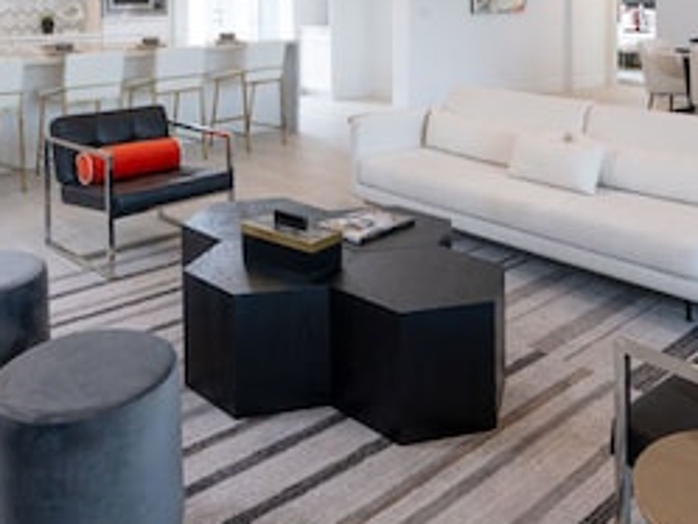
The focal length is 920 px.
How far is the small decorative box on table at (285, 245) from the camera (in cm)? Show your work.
Edge pixels: (239, 237), (343, 252)
Real span ≈ 35.5 cm
Span in the image = sqrt((343 - 239)^2 + (252 - 237)^2) = 105 px
Distance from the camera = focal length * real span / span in the image = 920 * 35.5 / 105 = 311.0 cm
